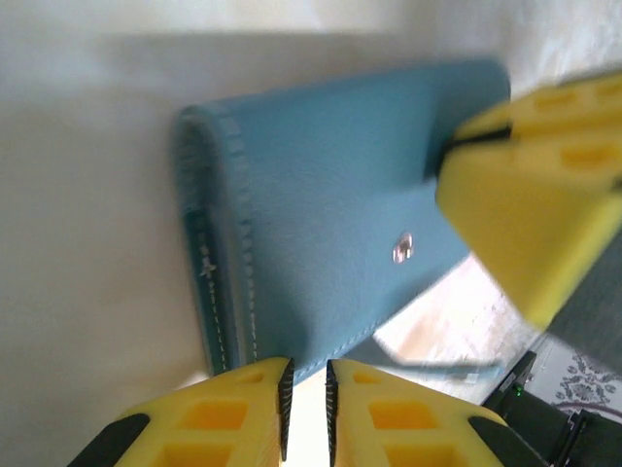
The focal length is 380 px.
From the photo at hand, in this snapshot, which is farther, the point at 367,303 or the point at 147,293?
the point at 367,303

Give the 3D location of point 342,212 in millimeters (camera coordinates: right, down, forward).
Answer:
(9, -5, 87)

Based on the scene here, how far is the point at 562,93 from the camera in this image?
10.0 centimetres

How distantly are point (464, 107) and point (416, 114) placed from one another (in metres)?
0.021

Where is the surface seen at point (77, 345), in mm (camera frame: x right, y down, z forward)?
(-42, 20, 70)

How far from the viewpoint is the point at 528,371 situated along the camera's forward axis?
494mm

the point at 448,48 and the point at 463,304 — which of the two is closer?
the point at 448,48

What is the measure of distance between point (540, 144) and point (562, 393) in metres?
0.793

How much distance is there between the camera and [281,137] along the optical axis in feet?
0.230

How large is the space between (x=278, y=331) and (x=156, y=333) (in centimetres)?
2.6

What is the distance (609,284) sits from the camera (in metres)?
0.070

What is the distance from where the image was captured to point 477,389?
354mm

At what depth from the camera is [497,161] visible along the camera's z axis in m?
0.082

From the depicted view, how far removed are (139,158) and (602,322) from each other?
0.307 ft

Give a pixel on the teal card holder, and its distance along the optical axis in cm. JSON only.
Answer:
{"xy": [321, 214], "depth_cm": 8.3}

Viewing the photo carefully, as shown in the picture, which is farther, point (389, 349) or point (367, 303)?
point (389, 349)

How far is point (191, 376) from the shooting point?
3.64 inches

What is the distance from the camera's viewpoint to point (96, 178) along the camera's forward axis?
0.204 ft
